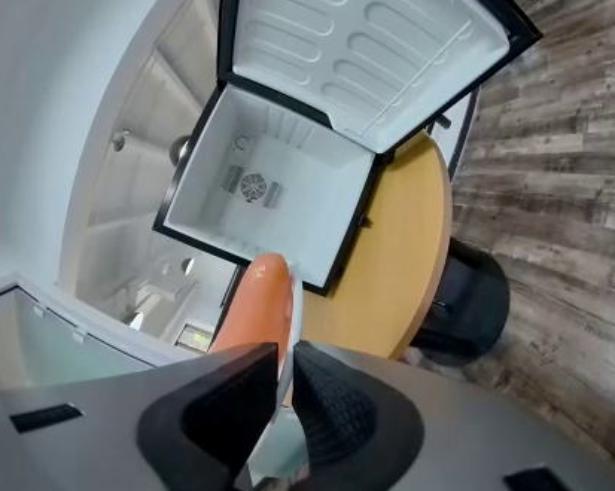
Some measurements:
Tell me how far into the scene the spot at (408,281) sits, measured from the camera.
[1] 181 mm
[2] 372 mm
2
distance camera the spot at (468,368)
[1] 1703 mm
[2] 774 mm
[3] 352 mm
2
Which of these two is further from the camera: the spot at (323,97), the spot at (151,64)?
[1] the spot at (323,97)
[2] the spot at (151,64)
2
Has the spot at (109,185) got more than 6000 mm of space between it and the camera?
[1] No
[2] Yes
1
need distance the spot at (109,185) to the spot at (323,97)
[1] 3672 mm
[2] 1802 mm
1
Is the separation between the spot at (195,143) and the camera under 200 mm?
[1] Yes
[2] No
2
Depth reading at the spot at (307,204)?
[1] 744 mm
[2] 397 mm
1
